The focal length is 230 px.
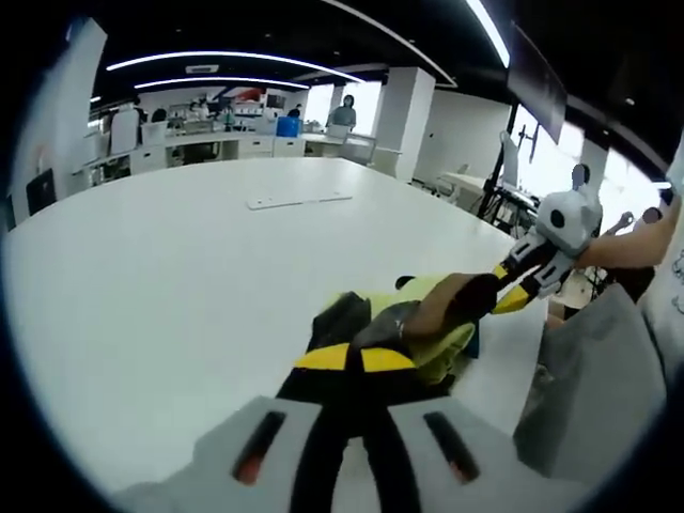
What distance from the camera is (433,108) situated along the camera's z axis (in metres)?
4.37

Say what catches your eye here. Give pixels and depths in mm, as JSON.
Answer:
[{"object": "flat white strip", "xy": [299, 201], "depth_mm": 527}, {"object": "white table", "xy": [182, 267], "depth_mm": 252}, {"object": "crumpled garment", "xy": [422, 321], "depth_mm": 133}]

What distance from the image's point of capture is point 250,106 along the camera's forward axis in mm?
5001

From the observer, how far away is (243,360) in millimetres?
173

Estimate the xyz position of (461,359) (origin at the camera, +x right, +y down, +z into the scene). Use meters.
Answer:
(0.127, 0.127, 0.218)

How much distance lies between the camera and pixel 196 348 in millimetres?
165

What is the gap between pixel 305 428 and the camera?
0.05m

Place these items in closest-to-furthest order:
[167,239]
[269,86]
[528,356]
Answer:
1. [528,356]
2. [167,239]
3. [269,86]

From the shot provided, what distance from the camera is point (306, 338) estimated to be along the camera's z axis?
8.48 inches

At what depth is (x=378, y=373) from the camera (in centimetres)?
8.0

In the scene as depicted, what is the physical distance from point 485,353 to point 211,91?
7.58m

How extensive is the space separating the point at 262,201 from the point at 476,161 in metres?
4.96

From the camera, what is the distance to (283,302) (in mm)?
251

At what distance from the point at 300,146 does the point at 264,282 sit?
245.3 centimetres

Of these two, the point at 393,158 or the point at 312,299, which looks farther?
the point at 393,158

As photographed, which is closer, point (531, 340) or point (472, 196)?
point (531, 340)

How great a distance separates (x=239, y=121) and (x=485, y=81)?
6.12m

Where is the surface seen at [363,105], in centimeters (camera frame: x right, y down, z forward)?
(31.3, -383.3, 506.8)
